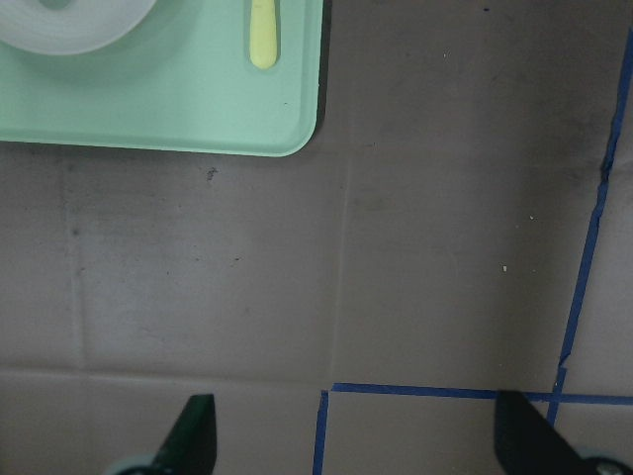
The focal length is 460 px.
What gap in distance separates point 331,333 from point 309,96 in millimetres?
221

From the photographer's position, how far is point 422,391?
461mm

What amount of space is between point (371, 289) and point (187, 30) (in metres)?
0.275

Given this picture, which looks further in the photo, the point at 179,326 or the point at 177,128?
the point at 179,326

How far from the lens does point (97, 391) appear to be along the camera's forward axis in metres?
0.460

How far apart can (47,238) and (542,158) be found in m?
0.450

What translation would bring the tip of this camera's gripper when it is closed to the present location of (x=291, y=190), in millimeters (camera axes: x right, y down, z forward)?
(-36, -101, 249)

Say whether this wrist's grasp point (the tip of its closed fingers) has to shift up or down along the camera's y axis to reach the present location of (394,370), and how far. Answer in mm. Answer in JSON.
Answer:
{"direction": "down", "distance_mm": 72}

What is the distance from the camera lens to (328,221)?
1.367ft

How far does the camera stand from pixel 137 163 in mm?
403

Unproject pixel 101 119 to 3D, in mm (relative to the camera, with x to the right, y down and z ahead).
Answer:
(-185, -103, 392)

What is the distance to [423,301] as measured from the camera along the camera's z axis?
17.18 inches

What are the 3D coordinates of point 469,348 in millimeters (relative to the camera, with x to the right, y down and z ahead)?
(148, 107, 449)

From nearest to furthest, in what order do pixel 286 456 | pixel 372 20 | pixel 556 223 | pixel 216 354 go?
pixel 372 20
pixel 556 223
pixel 216 354
pixel 286 456

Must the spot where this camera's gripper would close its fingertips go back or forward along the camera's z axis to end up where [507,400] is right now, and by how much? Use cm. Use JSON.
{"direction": "back", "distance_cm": 2.4}

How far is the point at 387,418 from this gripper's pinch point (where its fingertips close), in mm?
338

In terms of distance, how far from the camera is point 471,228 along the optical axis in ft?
1.373

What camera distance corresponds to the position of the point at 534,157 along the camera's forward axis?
40.2 centimetres

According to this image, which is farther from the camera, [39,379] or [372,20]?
[39,379]

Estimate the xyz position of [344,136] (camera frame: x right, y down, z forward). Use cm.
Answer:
(2.3, -8.9, 39.8)

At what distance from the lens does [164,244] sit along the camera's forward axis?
42.1 cm

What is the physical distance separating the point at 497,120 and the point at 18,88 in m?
0.407

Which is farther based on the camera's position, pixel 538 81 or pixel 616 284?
pixel 616 284

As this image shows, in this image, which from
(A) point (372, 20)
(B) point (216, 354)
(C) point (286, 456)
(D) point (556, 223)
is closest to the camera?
(A) point (372, 20)

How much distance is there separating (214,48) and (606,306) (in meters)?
0.429

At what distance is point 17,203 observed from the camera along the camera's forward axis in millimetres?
411

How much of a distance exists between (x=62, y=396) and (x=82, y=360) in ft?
0.156
